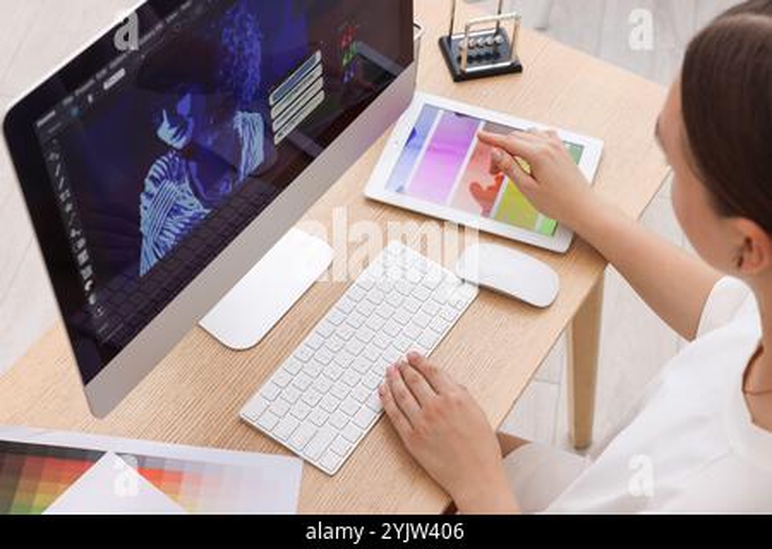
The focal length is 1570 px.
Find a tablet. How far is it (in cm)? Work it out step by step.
Position in the image: (464, 175)
Opposite edges: (386, 146), (591, 180)
Size in the image = √((591 − 386)² + (180 − 146)²) = 208 px
True size ≈ 23.8 cm
Distance from the camera = focal length × true size ÷ size in the image = 1570 × 23.8 ÷ 208 = 179.6 cm
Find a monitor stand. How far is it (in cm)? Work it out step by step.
Position in the image: (268, 290)
Opposite edges: (218, 340), (321, 241)
Size in the image = √((321 − 218)² + (340 − 241)²) = 143 px
True size ≈ 15.8 cm
Distance from the camera = focal length × true size ÷ size in the image = 1570 × 15.8 ÷ 143 = 173.5 cm
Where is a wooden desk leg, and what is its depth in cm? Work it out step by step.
Position in the image: (584, 366)
Opposite edges: (577, 448), (601, 278)
Size in the image = √((601 − 577)² + (448 − 278)²) = 172 px
True size ≈ 23.6 cm
Distance from the camera = focal length × true size ÷ size in the image = 1570 × 23.6 ÷ 172 = 215.4 cm
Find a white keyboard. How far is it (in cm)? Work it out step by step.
Position in the image: (357, 355)
Opposite edges: (280, 441), (438, 265)
Size in the image = √((438 − 280)² + (441 − 265)²) = 237 px
True size ≈ 25.4 cm
Distance from the camera = focal length × true size ÷ size in the image = 1570 × 25.4 ÷ 237 = 168.3 cm
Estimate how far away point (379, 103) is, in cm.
173.6
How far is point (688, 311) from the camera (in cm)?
173.4
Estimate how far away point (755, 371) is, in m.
1.557
